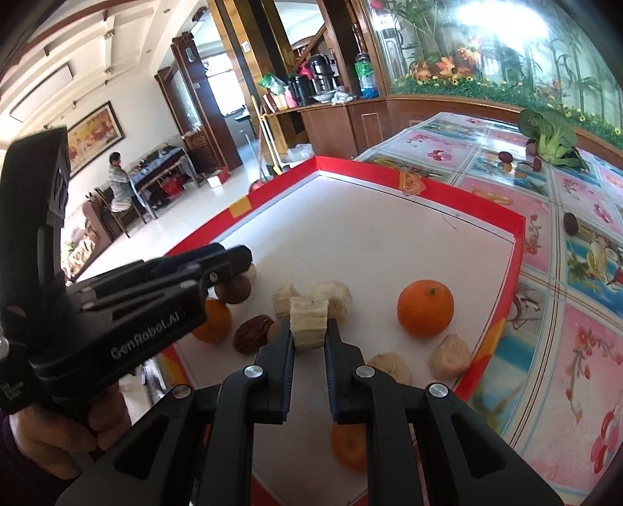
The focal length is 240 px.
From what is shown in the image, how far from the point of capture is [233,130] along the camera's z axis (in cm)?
342.8

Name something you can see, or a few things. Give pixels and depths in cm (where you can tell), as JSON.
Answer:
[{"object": "orange", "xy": [425, 308], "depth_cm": 11.1}, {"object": "red-rimmed tray", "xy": [487, 210], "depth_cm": 16.5}, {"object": "flowery table", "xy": [576, 350]}]

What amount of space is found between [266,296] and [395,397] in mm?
133

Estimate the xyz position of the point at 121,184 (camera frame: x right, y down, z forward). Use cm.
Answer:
(-262.4, -111.0, 246.9)

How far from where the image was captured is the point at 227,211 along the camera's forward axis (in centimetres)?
24.8

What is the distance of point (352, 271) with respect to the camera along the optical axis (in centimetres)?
17.9

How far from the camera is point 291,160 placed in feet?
5.880

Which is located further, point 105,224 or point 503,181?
point 105,224

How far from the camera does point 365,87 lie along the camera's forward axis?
1121mm

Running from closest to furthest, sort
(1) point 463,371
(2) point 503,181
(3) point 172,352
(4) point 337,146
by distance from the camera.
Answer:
1. (1) point 463,371
2. (3) point 172,352
3. (2) point 503,181
4. (4) point 337,146

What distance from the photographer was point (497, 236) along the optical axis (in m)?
0.162

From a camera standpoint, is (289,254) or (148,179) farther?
(148,179)

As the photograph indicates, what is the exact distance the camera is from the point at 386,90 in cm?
110.1

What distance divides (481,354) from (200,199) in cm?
318.3

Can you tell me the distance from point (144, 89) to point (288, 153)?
394.7cm

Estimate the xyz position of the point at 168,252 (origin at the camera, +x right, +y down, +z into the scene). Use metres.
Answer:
(-0.145, -0.011, 0.217)

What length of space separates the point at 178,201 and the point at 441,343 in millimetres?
3721

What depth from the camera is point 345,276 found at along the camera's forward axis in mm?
176
